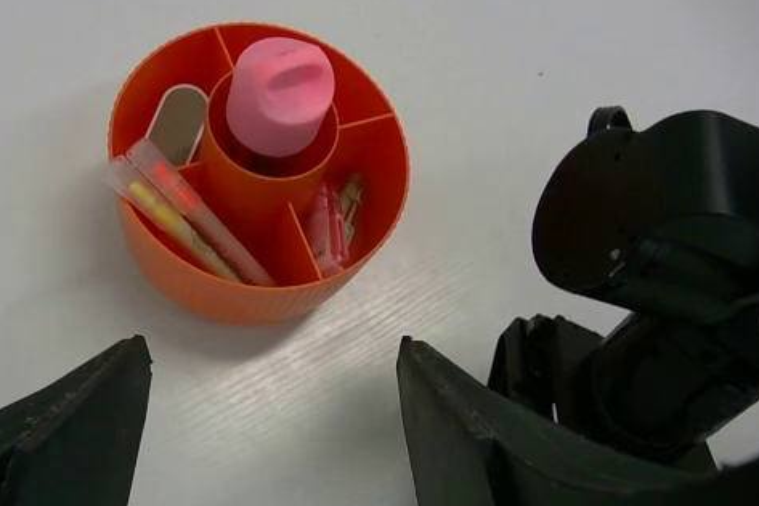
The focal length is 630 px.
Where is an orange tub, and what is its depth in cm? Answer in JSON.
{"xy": [360, 138], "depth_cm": 34.1}
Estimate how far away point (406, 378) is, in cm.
14.0
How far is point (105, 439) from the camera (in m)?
0.12
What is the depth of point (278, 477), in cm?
34.8
